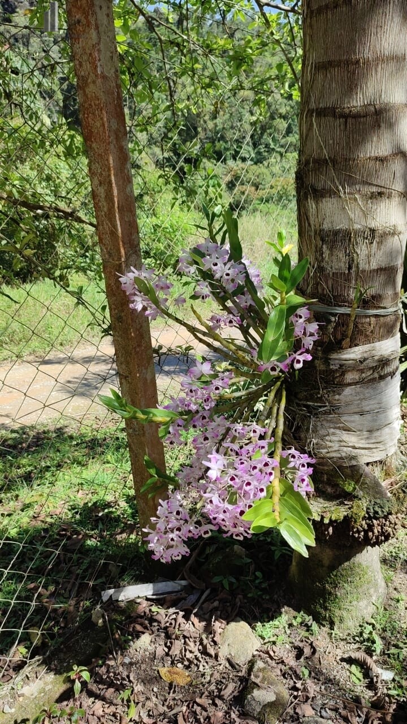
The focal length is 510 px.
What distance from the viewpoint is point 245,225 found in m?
4.67

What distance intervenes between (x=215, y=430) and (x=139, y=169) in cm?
346

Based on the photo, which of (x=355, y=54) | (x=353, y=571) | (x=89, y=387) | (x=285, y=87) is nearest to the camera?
(x=355, y=54)

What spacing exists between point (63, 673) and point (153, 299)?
4.54 feet

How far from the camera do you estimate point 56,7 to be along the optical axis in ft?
8.00

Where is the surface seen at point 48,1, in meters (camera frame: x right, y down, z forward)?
(-0.71, -1.66, 2.36)

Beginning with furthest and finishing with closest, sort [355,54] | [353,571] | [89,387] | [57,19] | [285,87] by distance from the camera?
[89,387], [285,87], [57,19], [353,571], [355,54]

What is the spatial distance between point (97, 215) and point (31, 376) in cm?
332

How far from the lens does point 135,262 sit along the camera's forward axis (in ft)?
5.94

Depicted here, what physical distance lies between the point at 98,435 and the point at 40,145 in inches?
75.6

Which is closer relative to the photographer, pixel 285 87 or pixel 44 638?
pixel 44 638

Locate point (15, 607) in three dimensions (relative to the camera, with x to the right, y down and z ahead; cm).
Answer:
(-79, 103, 215)

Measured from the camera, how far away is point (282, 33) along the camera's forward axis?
13.1 feet

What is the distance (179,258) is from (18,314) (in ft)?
15.7

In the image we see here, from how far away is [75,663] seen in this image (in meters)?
1.87

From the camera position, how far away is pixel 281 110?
8484 mm

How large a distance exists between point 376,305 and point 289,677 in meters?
1.31

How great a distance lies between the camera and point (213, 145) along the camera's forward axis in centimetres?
333

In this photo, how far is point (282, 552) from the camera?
7.13 feet

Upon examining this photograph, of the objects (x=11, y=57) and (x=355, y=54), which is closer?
(x=355, y=54)

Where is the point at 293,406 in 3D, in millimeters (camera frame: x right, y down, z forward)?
(299, 150, 1706)

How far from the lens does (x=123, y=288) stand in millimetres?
1608
